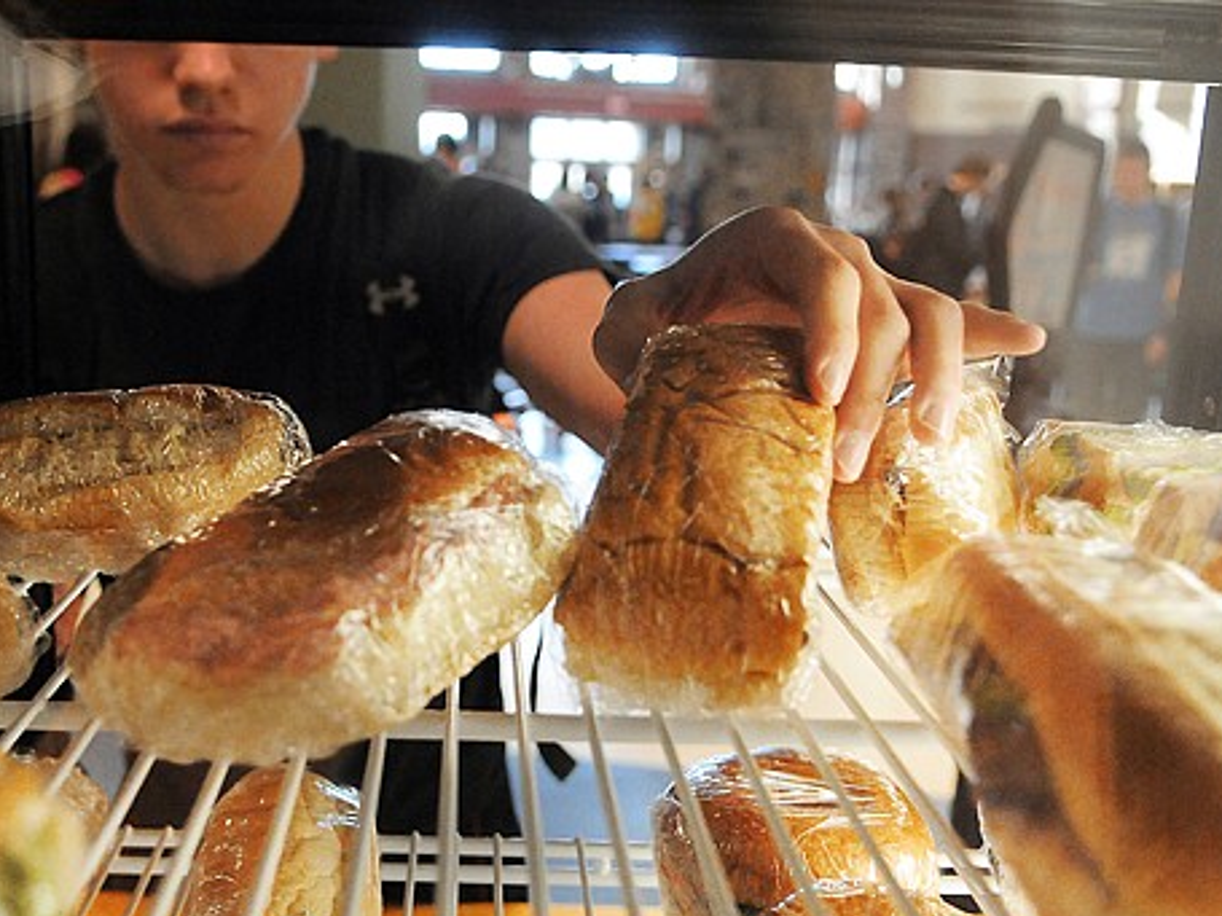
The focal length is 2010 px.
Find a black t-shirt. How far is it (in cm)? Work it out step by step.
Position in the image: (320, 350)
Edge pixels: (304, 135), (471, 834)
Apparent size = √((471 - 304)² + (834 - 135)²) = 719 px
True size ≈ 58.0 cm
Depth = focal length · true size / apparent size = 2010 · 58.0 / 719 = 162.1 cm
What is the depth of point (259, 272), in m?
1.583
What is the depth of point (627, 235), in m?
1.578
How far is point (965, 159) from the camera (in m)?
1.482
